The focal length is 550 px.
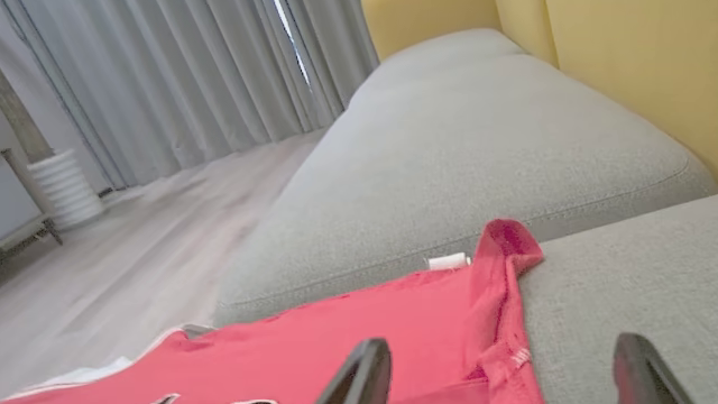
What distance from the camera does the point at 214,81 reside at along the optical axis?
3.786 metres

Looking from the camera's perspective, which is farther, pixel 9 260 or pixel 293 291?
pixel 9 260

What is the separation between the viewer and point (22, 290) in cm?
244.9

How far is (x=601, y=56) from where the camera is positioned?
37.96 inches

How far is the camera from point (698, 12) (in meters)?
0.535

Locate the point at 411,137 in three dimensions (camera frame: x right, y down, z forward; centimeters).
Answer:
(7.5, -9.1, 82.1)

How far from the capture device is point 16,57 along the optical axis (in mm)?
3638

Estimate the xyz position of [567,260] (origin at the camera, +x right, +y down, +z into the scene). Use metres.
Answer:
(0.129, 0.034, 0.332)

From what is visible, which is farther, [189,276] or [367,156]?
[189,276]

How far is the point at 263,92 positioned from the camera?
375.6 centimetres

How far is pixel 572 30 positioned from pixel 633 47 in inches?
17.44

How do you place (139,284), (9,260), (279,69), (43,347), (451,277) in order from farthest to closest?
(279,69)
(9,260)
(139,284)
(43,347)
(451,277)

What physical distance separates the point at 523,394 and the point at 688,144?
553mm

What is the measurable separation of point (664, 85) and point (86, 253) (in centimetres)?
254.4

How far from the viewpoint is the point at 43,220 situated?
297.2cm

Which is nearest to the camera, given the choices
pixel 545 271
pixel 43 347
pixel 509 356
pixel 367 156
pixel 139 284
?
pixel 509 356

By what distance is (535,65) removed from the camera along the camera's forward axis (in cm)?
119.2

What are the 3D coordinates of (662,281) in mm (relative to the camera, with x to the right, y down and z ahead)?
(158, 39, 266)

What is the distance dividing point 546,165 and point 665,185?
4.85 inches

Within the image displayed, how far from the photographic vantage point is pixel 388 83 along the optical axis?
164.4 centimetres

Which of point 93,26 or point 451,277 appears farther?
point 93,26

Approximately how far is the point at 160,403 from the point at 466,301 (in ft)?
0.602

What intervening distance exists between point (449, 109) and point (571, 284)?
0.664 meters
